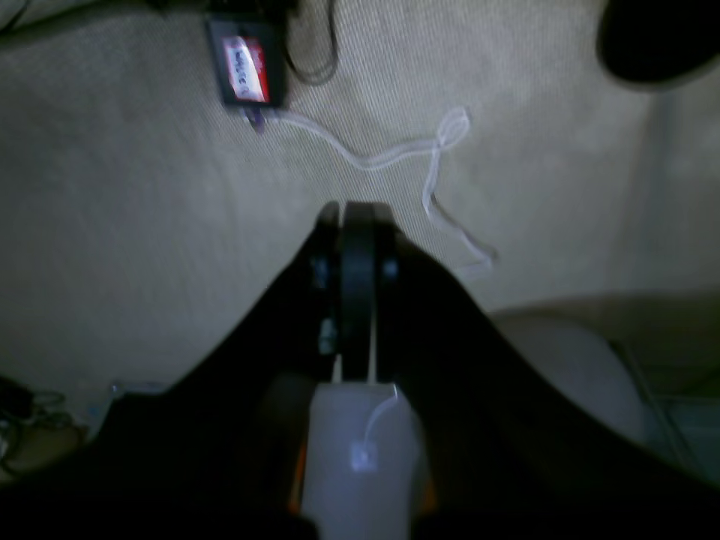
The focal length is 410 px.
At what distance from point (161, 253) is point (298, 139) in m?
0.331

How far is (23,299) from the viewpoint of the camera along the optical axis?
77.8cm

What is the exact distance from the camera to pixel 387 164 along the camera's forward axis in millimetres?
583

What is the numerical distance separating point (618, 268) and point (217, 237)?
0.695m

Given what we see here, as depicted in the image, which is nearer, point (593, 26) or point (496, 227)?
point (593, 26)

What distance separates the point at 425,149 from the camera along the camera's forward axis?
566mm

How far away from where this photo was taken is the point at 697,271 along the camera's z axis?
726mm

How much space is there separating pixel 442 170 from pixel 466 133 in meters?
0.062

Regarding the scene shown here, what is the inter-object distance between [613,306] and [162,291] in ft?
2.840

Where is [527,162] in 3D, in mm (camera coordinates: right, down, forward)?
(237, -152, 577)

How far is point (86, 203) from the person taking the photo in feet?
2.042

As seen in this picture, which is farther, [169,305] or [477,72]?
[169,305]

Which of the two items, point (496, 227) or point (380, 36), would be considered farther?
point (496, 227)

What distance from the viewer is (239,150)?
56.3cm

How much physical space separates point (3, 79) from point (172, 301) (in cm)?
42.3

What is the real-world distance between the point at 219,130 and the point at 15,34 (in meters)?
0.227

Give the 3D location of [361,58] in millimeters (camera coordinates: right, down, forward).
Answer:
(2, -250, 484)

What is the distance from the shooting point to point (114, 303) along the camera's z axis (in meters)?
0.791

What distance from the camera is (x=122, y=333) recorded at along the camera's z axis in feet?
2.816

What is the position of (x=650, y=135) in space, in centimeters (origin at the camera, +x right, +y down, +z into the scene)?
(38.9, -18.0, 54.3)

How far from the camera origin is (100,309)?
0.805 metres
